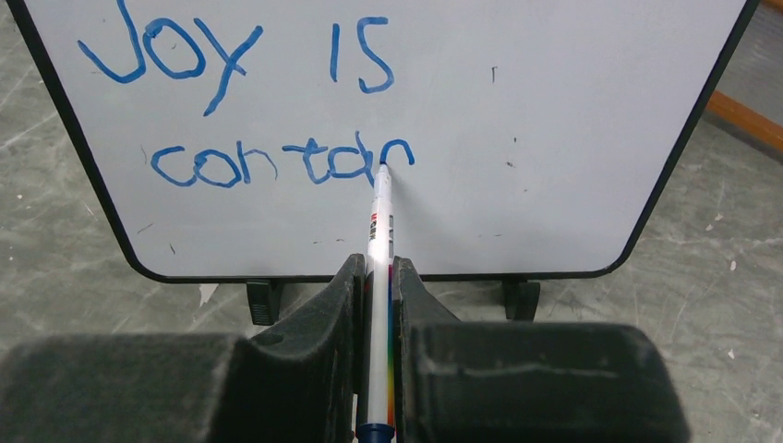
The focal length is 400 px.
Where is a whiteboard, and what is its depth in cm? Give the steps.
Location: (240, 103)
Endpoints: (74, 140), (685, 140)
Apparent span = 685 - 74 = 611 px
True span ≈ 29.4 cm
Distance from the camera = focal length * true span / apparent span = 400 * 29.4 / 611 = 19.2 cm
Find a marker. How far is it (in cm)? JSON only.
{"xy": [376, 392], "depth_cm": 10.3}
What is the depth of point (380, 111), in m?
0.185
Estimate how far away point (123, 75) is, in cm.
17.5
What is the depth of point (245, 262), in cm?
23.3
